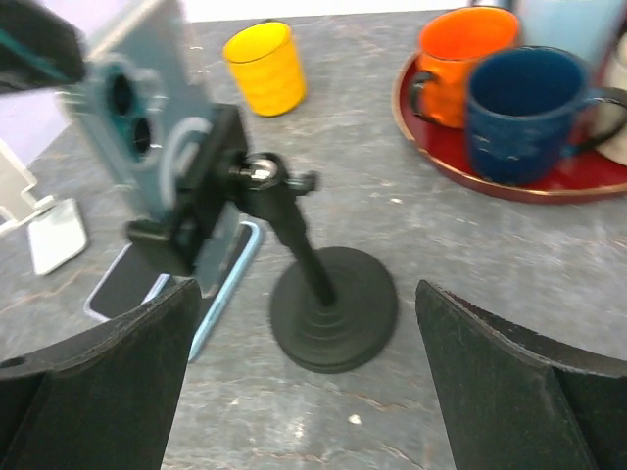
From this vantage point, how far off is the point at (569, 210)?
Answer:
32.3 cm
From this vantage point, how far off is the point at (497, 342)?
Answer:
8.6 cm
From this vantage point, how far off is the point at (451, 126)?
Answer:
40.1 cm
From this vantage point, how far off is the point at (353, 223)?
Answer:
37.7 cm
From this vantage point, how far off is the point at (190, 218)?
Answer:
17.7 cm
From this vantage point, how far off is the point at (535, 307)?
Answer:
28.7 cm
